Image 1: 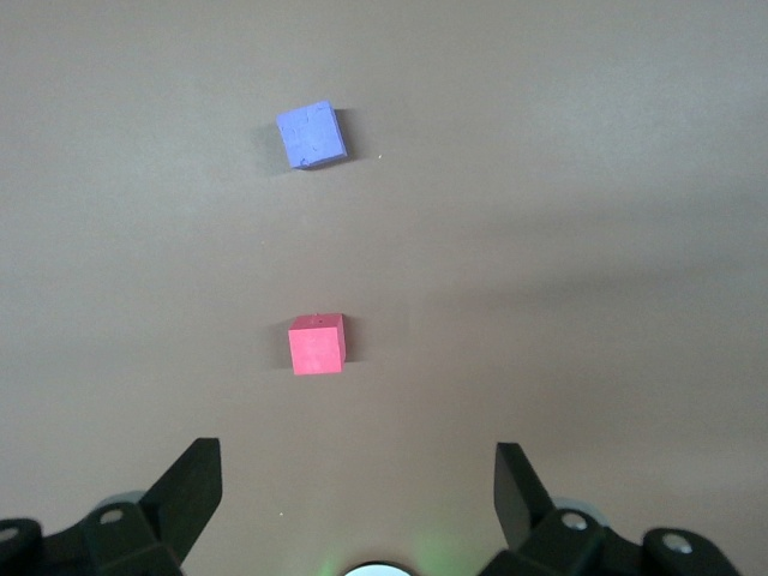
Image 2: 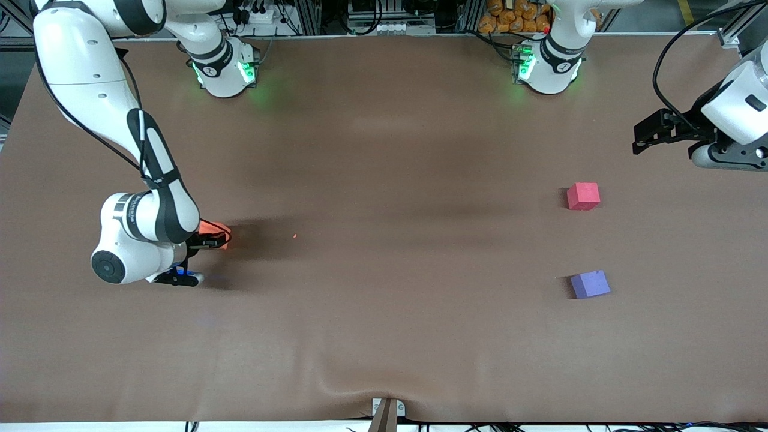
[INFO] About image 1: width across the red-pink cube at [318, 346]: 0.067 metres.
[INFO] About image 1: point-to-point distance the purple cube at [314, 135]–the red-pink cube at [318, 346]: 0.245 metres.
